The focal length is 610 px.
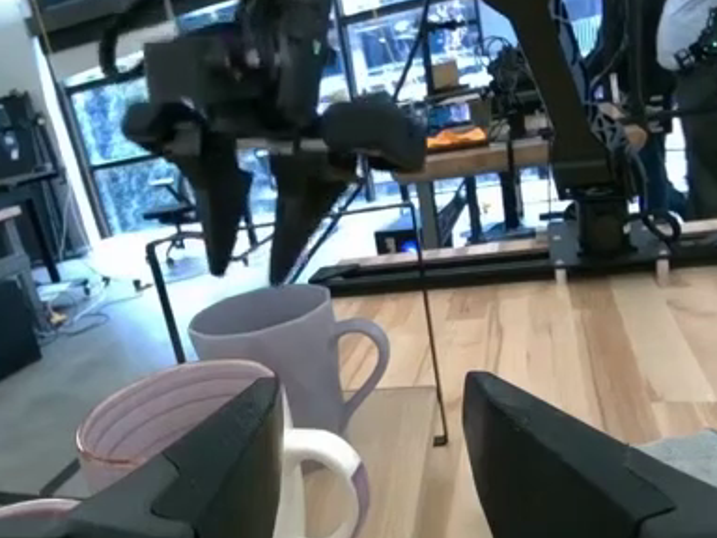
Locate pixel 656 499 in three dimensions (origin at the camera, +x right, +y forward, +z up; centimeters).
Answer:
(3.0, 6.3, -2.4)

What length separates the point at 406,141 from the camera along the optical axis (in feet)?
1.109

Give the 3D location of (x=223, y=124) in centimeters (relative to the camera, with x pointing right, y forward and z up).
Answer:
(-7.5, 32.9, 7.9)

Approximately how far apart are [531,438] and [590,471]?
11mm

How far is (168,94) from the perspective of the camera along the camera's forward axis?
32.6 cm

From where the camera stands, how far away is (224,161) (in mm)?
353

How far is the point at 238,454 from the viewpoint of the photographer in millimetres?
72

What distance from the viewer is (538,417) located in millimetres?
86

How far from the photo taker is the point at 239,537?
0.230ft

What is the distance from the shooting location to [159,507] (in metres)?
0.058

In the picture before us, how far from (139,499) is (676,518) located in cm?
5.3

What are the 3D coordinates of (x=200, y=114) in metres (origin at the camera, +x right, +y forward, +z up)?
(-0.088, 0.331, 0.085)

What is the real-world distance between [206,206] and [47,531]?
1.099 ft

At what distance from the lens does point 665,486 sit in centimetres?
6.6

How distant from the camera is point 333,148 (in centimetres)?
33.2
